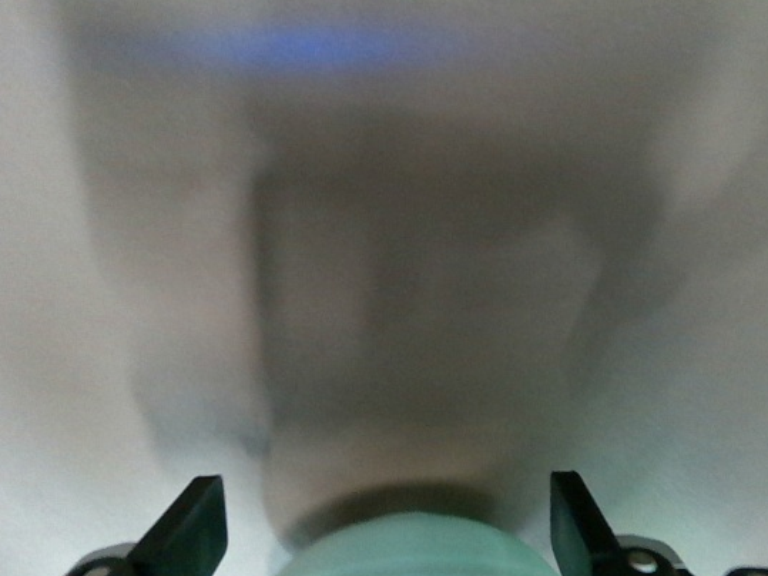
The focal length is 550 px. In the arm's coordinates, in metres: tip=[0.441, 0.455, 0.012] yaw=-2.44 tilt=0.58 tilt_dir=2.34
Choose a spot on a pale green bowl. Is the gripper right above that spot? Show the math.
Pale green bowl: at (415, 565)
Where the gripper would land: (390, 479)
Error right in the image ≈ 0.007 m
Error up in the image ≈ -0.002 m
Image right, in the arm's axes = (cos(yaw), sin(yaw)) = (cos(-2.44), sin(-2.44)) = (-0.764, -0.645)
Image up, in the arm's axes = (-sin(yaw), cos(yaw)) = (0.645, -0.764)
Move = error right × image right + error up × image up = 0.007 × (-0.764, -0.645) + (-0.002) × (0.645, -0.764) = (-0.007, -0.003) m
New position = tip + move = (0.441, 0.455) + (-0.007, -0.003) = (0.434, 0.452) m
Distance to move = √((-0.007)² + (-0.003)²) = 0.008 m
Lined up (within 0.02 m)? 0.008 < 0.02, so yes
